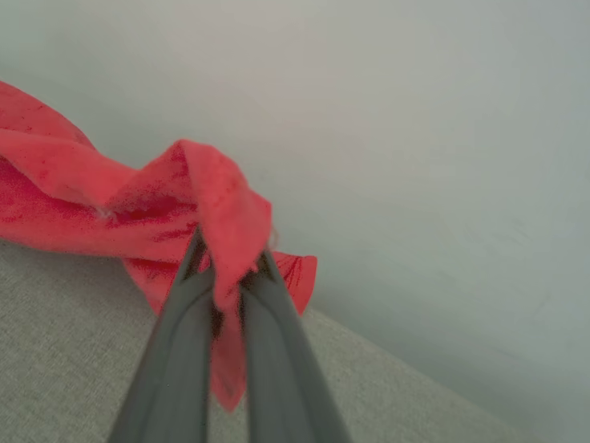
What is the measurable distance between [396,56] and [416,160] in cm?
8.3

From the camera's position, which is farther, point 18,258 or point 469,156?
point 469,156

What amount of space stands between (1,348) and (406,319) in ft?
1.212

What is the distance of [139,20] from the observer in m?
0.313

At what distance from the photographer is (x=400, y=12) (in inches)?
10.10

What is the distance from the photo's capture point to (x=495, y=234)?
0.340 meters

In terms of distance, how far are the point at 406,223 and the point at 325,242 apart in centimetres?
8.2

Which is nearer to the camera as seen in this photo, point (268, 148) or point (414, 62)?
point (414, 62)

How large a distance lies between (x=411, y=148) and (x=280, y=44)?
0.127m

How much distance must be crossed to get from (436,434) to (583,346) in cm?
20.8

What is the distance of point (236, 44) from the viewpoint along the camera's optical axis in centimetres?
30.2

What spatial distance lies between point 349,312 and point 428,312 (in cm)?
8.1

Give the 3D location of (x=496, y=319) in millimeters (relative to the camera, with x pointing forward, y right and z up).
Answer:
(397, 181, -89)

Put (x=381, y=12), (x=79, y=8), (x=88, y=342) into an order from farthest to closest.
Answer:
1. (x=79, y=8)
2. (x=381, y=12)
3. (x=88, y=342)

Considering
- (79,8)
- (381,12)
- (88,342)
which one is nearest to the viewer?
(88,342)

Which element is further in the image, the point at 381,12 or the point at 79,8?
the point at 79,8

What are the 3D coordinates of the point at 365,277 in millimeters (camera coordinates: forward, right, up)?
(419, 69, -55)

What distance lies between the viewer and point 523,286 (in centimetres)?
36.3

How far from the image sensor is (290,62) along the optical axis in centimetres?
29.8

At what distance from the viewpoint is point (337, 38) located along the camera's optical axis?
0.912 feet

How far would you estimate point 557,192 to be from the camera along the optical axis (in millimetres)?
303

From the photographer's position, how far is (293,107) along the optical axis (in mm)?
322

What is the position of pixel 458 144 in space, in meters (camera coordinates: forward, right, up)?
(0.301, 0.115, 0.056)
